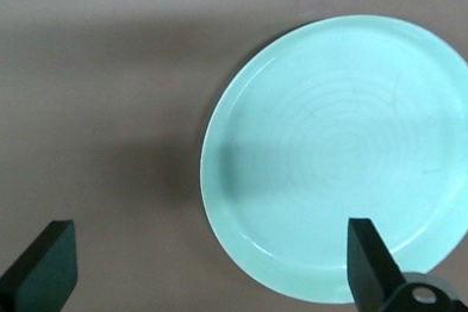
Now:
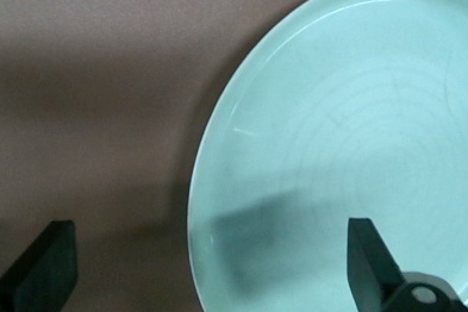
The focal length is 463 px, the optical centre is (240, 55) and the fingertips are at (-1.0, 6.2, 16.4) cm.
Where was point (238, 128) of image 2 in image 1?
[239, 108]
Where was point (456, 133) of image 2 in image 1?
[401, 129]
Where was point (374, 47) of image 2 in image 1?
[341, 63]
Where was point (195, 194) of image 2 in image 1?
[207, 145]
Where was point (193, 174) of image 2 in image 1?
[206, 132]
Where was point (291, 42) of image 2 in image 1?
[280, 56]
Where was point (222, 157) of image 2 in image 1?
[226, 125]
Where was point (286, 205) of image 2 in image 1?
[269, 161]
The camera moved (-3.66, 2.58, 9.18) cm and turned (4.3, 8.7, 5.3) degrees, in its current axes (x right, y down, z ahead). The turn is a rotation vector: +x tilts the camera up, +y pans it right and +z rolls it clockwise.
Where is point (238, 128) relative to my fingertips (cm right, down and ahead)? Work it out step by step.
Same point in image 1: (239, 108)
Lens distortion: small
Corrected for the turn = (239, 108) rotated by (-4.3, -8.7, -5.3) degrees = (174, 148)
Parallax in x = 174 − 238 = -64 px
Pixels from centre = 174 − 240 = -66 px
Depth = (focal length × move right − pixels from centre × move ahead) / parallax = (463 × (-3.66) − (-66) × 9.18) / (-64) = (-1694.58 − (-605.88)) / (-64) = -1088.7 / (-64) = 17.0 cm
Right of the camera = (x − centre x) × depth / focal length = (238 − 240) × 17.0 / 463 = -0.1 cm
Down from the camera = (y − centre y) × depth / focal length = (128 − 55) × 17.0 / 463 = 2.7 cm
Offset = (right, down, depth) − fingertips = (-0.1, 2.7, 17.0) − (-1.0, 6.2, 16.4) = (0.9, -3.5, 0.6) cm
Between the fingers? no
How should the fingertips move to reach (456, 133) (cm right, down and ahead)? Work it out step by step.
Same point in image 1: (401, 129)
Lens distortion: small
Corrected for the turn = (401, 129) rotated by (-4.3, -8.7, -5.3) degrees = (335, 150)
Parallax in x = 335 − 456 = -121 px
Pixels from centre = 335 − 240 = 95 px
Depth = (focal length × move right − pixels from centre × move ahead) / parallax = (463 × (-3.66) − 95 × 9.18) / (-121) = (-1694.58 − 872.1) / (-121) = -2566.68 / (-121) = 21.2 cm
Right of the camera = (x − centre x) × depth / focal length = (456 − 240) × 21.2 / 463 = 9.9 cm
Down from the camera = (y − centre y) × depth / focal length = (133 − 55) × 21.2 / 463 = 3.6 cm
Offset = (right, down, depth) − fingertips = (9.9, 3.6, 21.2) − (-1.0, 6.2, 16.4) = (10.9, -2.6, 4.8) cm
Between the fingers? no
